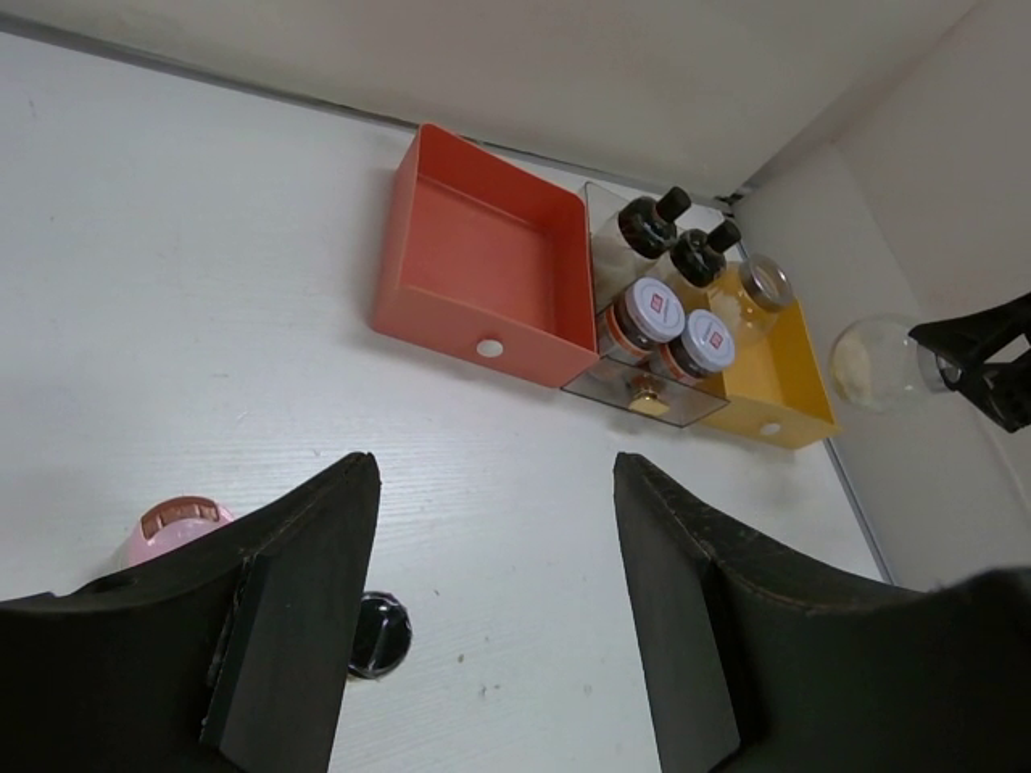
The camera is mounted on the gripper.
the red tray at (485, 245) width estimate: 19.2cm
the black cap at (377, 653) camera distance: 30.0cm
